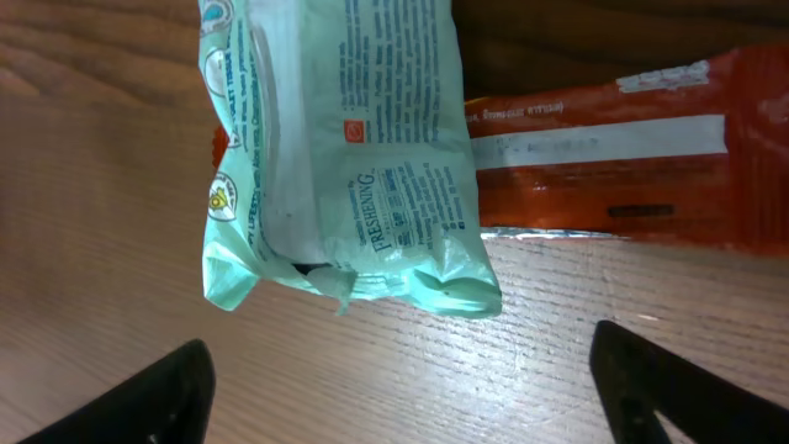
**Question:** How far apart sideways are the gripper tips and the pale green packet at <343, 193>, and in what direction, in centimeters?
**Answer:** 1.0 cm to the left or so.

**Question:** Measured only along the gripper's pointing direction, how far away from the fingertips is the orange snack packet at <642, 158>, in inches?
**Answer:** About 0.9 in.

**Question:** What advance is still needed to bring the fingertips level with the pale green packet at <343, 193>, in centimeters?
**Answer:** The pale green packet at <343, 193> is 1.2 cm ahead.

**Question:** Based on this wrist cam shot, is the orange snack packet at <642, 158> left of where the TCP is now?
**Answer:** No

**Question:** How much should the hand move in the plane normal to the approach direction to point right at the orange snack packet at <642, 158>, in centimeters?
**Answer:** The sideways and vertical offset from the gripper's axis to the orange snack packet at <642, 158> is 6.1 cm to the right and 4.5 cm up.

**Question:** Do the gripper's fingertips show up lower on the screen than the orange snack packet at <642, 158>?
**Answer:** Yes.

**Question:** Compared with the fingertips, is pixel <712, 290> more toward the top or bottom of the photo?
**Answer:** Pixel <712, 290> is nearer the top of the photo than the fingertips.

